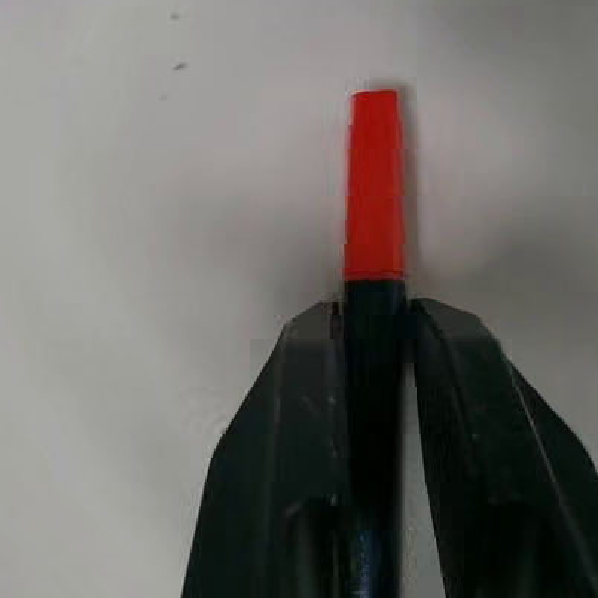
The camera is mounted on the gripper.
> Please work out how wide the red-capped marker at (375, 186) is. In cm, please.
1.0 centimetres
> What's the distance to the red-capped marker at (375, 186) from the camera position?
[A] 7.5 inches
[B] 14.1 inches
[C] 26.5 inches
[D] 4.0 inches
D
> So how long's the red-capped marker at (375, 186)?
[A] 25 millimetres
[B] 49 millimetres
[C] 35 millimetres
C
